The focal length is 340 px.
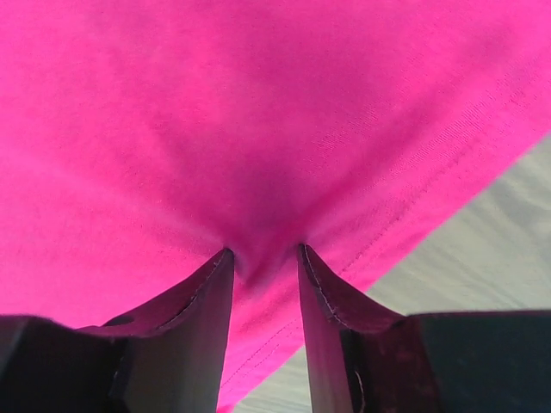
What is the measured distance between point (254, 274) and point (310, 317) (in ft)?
0.202

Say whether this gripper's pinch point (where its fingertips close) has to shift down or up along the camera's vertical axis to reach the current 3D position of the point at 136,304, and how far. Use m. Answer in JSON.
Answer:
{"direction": "down", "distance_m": 0.025}

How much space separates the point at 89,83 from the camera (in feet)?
0.334

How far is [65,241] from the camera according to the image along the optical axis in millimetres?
134

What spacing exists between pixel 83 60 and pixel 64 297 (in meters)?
0.106

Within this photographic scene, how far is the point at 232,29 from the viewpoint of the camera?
9.6cm

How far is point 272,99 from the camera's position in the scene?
0.360 feet

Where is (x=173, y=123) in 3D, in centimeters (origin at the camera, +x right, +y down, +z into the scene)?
(-3.4, -2.8, 11.2)

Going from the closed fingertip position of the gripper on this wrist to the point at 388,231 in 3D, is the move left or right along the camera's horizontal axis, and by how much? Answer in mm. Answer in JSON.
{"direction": "right", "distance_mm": 53}

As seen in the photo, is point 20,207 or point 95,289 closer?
point 20,207

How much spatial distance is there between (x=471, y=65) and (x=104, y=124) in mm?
119

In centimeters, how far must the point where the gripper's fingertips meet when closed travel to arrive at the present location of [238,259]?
1.2

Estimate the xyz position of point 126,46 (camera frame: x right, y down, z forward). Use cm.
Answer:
(-4.3, -4.7, 9.7)

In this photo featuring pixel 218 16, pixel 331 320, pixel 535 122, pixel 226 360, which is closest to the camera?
pixel 331 320

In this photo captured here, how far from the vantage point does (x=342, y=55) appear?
0.338ft

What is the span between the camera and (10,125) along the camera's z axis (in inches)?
4.19

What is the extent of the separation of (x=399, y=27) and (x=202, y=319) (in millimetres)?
99

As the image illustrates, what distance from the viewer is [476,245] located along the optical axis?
0.163 m

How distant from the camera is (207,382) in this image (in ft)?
0.295

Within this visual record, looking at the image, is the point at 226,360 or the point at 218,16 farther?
the point at 226,360

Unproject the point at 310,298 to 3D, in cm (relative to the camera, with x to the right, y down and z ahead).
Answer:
(0.9, 2.5, 9.6)

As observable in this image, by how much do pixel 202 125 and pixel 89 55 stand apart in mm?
37

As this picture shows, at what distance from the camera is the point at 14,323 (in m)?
0.034

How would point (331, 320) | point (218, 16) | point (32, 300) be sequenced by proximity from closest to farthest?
point (331, 320) → point (218, 16) → point (32, 300)

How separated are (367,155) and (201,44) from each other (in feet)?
0.220

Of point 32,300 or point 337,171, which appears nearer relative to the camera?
point 337,171

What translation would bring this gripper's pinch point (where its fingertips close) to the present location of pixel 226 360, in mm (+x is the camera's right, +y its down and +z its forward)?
(-23, 64, 37)
